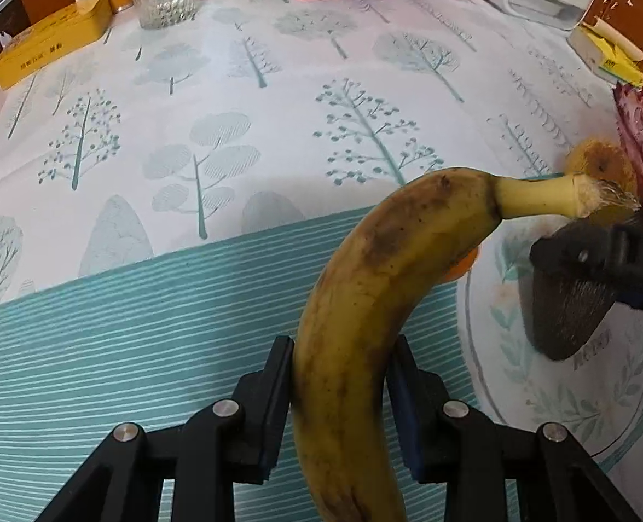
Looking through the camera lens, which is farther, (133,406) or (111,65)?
(111,65)

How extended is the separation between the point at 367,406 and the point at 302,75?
25.7 cm

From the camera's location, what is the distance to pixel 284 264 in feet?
0.596

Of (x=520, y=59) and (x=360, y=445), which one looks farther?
(x=520, y=59)

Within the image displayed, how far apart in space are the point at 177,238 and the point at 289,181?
0.076m

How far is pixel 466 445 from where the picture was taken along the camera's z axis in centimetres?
6.1

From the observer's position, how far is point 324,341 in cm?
9.5

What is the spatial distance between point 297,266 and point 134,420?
0.123m

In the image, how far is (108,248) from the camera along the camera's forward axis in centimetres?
17.9

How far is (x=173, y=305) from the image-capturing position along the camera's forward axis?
16.8 centimetres

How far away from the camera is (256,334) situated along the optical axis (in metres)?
0.165

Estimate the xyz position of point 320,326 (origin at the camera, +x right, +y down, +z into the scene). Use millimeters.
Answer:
(0, 19, 97)

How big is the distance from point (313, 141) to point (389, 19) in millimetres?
239

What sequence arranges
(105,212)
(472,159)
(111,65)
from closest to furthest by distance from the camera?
(105,212)
(472,159)
(111,65)

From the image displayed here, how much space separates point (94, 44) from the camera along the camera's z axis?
28.9cm

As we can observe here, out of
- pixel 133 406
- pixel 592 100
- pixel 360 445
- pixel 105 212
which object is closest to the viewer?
pixel 360 445

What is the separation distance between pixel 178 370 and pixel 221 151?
142mm

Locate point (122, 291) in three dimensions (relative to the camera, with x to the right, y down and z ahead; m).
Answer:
(-0.115, 0.017, 0.169)

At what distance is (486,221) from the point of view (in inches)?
3.47

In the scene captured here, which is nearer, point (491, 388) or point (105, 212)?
point (491, 388)

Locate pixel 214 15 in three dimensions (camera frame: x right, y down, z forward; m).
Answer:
(-0.129, -0.289, 0.306)

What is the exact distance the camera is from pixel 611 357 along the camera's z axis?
0.166 m

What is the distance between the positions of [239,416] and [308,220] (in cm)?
13.5
